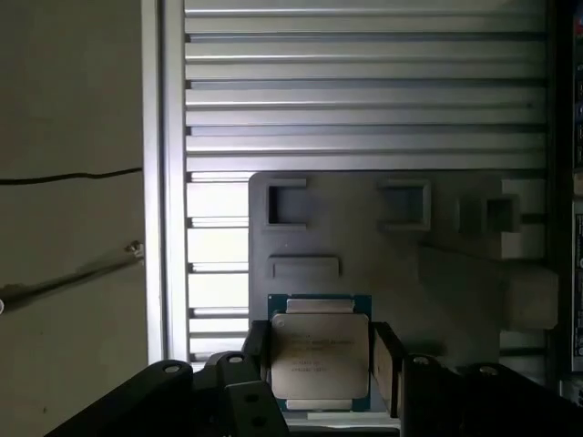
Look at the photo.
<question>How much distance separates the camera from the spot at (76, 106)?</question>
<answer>About 113.8 centimeters from the camera.</answer>
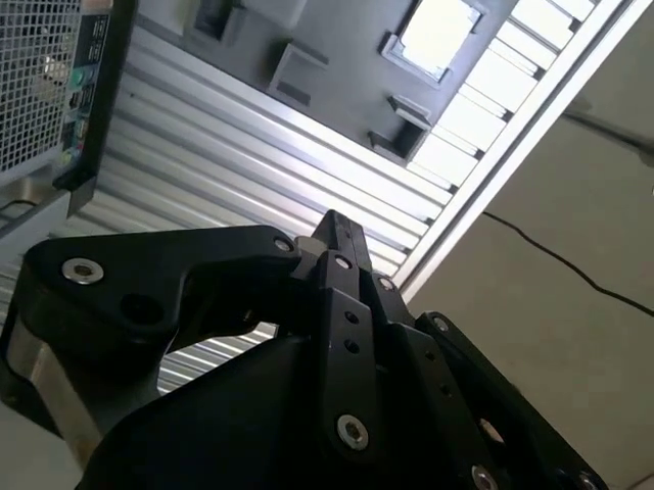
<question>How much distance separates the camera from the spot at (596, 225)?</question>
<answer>About 136.0 centimeters from the camera.</answer>
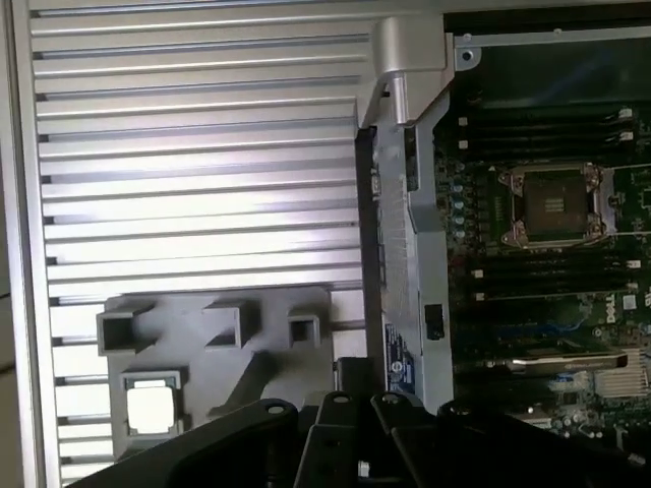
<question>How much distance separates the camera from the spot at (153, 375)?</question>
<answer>About 37.6 centimeters from the camera.</answer>
